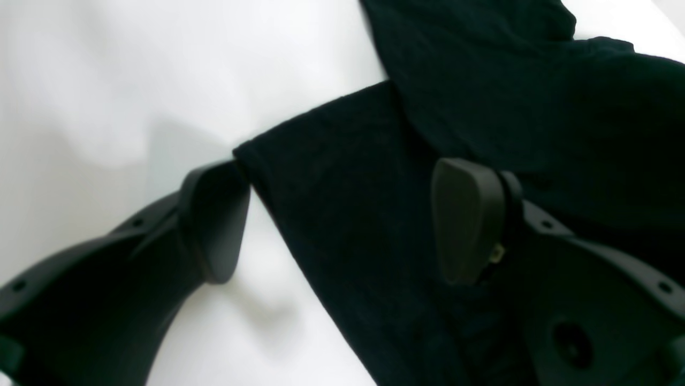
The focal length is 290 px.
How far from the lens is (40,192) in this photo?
0.360 ft

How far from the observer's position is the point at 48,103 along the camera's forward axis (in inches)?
4.53

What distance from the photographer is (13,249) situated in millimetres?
104

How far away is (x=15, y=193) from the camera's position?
4.22 inches

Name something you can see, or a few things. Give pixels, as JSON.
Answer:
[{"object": "soft black cloth t-shirt", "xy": [342, 214]}]
